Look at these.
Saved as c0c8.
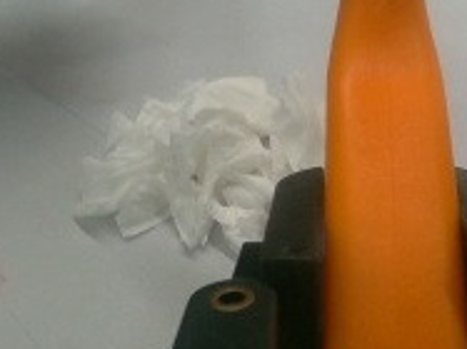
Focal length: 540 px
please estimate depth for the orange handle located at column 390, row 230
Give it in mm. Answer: 82 mm.
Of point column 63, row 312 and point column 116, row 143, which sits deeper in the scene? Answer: Point column 116, row 143.
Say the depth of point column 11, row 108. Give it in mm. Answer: 385 mm.
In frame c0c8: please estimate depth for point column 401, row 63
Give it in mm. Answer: 100 mm.
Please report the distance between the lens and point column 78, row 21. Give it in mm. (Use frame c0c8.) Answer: 470 mm.
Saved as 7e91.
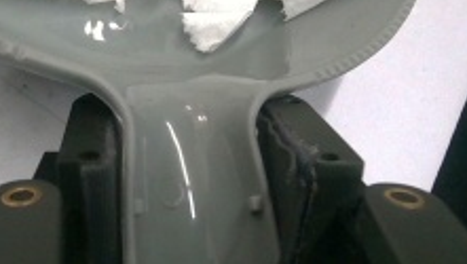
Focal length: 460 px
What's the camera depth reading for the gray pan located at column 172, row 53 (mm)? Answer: 127 mm.
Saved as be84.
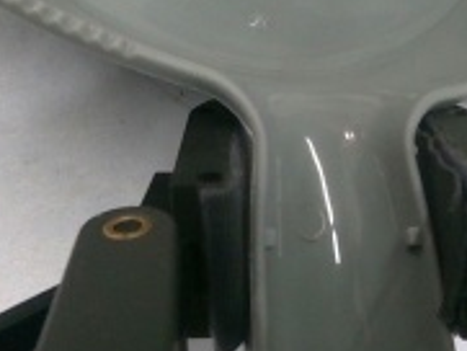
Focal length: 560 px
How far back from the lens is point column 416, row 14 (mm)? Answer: 140 mm.
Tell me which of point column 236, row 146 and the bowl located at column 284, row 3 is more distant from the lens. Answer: The bowl located at column 284, row 3.
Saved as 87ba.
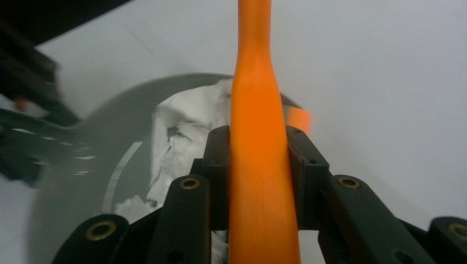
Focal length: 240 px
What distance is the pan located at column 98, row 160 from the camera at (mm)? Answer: 197 mm.
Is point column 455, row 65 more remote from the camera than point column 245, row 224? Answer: Yep.
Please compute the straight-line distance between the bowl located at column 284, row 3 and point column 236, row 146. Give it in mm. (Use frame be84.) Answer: 54 mm.
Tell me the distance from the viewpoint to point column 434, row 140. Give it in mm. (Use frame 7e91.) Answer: 177 mm.
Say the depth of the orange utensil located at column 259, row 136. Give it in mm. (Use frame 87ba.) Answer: 92 mm.
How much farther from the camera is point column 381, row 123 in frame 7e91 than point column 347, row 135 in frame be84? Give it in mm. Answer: 68 mm.
